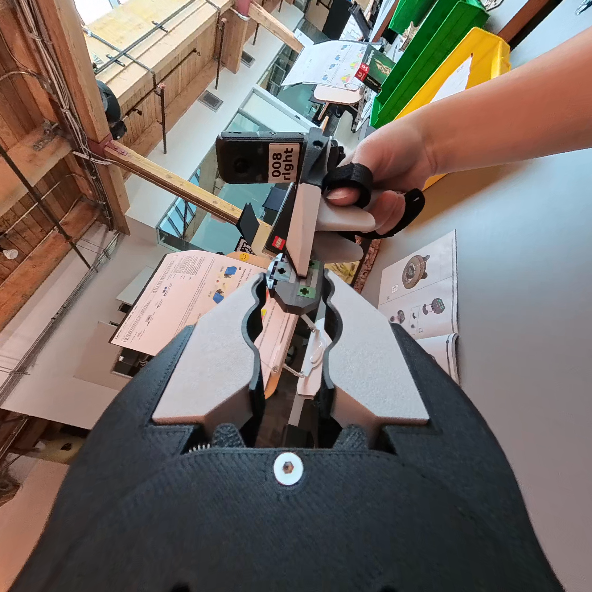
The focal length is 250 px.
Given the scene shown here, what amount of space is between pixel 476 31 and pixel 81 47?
3.15m

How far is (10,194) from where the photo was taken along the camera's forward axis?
2420 mm

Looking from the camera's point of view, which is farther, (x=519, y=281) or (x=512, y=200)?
(x=512, y=200)

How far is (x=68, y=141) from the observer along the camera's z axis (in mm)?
2771

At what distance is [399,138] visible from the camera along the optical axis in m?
0.20

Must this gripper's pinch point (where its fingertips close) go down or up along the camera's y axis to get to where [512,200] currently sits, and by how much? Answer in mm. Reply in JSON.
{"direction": "up", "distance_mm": 121}

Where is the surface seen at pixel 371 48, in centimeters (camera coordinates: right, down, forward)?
(31.4, -103.2, 103.7)

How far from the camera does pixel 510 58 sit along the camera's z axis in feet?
1.59

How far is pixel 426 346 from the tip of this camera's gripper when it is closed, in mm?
305

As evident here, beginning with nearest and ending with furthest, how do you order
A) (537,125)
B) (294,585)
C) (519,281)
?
(294,585) < (537,125) < (519,281)

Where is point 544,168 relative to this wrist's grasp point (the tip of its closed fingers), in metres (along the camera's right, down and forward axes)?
(0.331, -0.155, 0.178)

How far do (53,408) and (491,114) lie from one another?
16.686 feet

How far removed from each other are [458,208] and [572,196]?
0.537ft

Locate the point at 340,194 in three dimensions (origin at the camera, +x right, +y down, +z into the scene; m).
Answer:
(0.032, -0.073, 0.179)

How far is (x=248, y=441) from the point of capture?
1.778ft

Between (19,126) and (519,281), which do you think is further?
(19,126)

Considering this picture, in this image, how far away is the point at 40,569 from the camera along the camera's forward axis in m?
0.04

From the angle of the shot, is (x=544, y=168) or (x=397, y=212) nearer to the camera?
(x=397, y=212)

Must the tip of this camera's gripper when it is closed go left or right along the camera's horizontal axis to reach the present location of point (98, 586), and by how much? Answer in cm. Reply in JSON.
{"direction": "left", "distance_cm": 2.9}

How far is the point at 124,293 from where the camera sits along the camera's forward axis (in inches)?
154.67

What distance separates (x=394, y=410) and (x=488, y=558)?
0.093ft

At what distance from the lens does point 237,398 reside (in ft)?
0.23

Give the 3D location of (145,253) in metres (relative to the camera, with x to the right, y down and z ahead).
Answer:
(-2.752, -0.773, 4.528)

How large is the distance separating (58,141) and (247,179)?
387.5 cm

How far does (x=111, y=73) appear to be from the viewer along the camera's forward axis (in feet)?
10.50

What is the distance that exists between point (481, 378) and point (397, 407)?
0.30 meters

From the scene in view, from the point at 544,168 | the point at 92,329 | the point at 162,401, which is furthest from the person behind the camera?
the point at 92,329
